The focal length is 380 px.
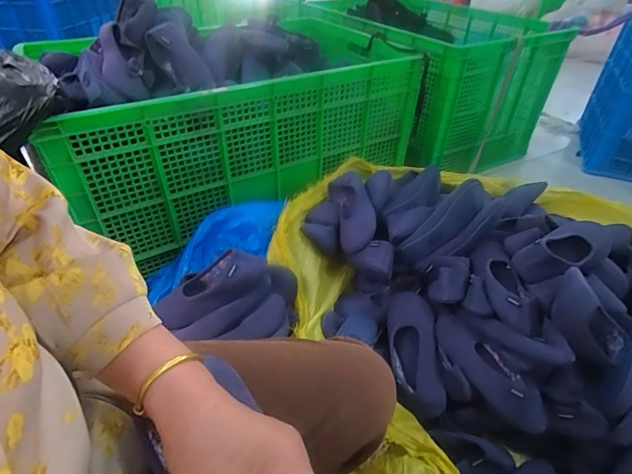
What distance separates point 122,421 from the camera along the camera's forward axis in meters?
0.302

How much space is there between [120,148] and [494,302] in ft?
2.801

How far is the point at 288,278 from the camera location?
86.1 centimetres

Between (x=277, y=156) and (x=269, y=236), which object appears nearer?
(x=269, y=236)

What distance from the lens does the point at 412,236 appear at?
0.887 meters

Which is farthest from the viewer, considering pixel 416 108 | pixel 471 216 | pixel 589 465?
pixel 416 108

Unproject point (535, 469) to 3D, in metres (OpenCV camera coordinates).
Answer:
(0.383, 0.404, 0.654)

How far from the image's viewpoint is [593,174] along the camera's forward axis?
1694mm

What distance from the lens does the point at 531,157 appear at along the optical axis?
1.899 m

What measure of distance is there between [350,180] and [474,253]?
1.183ft

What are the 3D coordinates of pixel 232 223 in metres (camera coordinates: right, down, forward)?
(-0.211, -0.033, 0.945)

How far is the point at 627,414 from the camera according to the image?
0.648m

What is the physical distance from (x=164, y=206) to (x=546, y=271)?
2.878ft

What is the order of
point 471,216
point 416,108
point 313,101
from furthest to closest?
point 416,108 → point 313,101 → point 471,216

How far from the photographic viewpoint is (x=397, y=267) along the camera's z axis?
3.023 feet

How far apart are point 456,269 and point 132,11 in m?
1.049

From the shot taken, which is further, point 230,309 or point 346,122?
point 346,122

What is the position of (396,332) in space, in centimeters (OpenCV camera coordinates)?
(17.4, 20.8, 81.8)

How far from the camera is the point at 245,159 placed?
0.990 meters

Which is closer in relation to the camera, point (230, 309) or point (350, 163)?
point (230, 309)

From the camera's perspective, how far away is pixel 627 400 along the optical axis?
668 mm

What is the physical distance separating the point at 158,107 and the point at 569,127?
2161mm

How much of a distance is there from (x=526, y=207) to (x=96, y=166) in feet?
3.658
